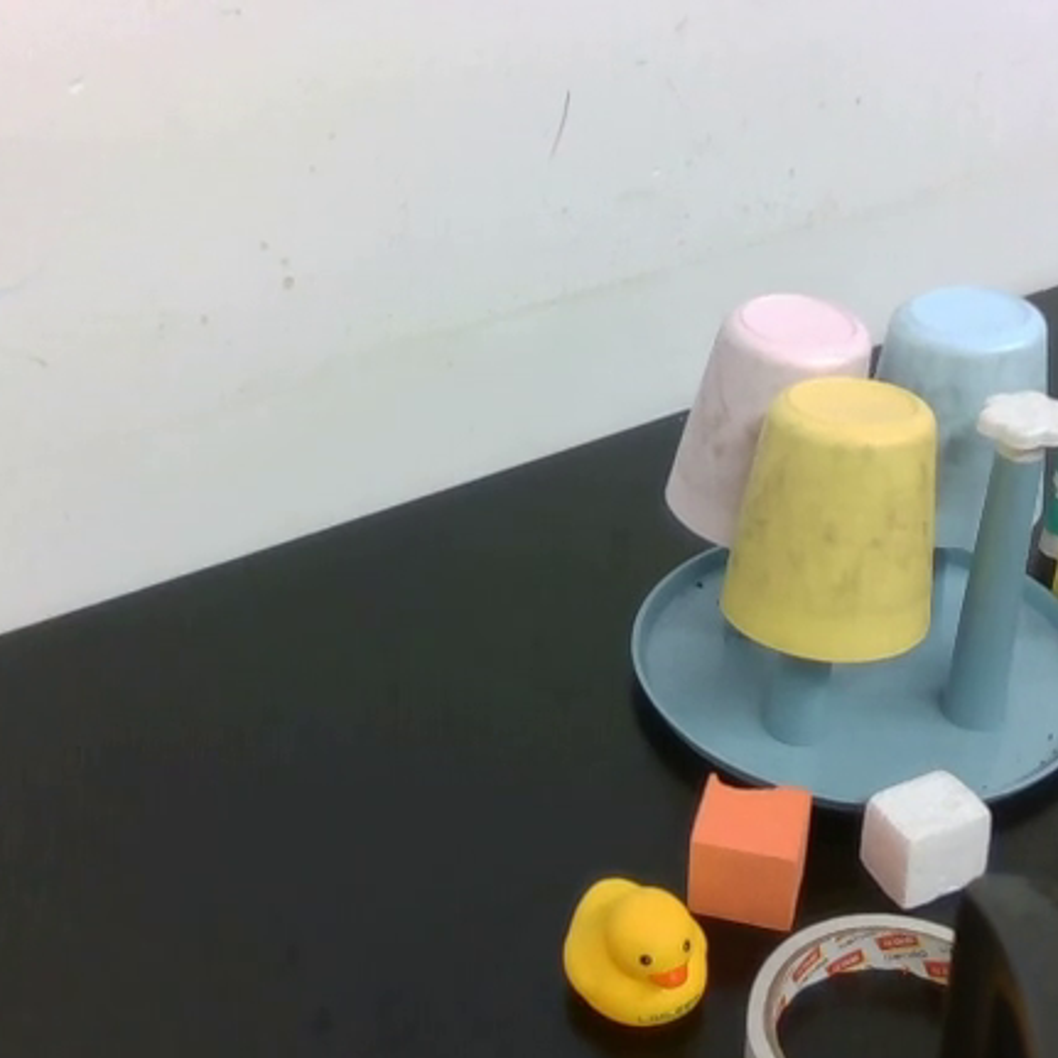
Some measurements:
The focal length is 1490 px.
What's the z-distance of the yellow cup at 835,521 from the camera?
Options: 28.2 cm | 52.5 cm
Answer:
52.5 cm
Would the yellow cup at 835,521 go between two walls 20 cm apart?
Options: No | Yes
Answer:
Yes
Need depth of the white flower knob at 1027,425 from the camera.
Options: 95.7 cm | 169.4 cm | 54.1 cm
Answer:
54.1 cm
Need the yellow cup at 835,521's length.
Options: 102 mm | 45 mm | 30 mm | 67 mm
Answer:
102 mm
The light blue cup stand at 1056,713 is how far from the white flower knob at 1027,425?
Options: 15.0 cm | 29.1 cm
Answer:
15.0 cm
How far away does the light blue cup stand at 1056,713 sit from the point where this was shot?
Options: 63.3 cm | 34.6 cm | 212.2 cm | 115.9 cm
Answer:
63.3 cm
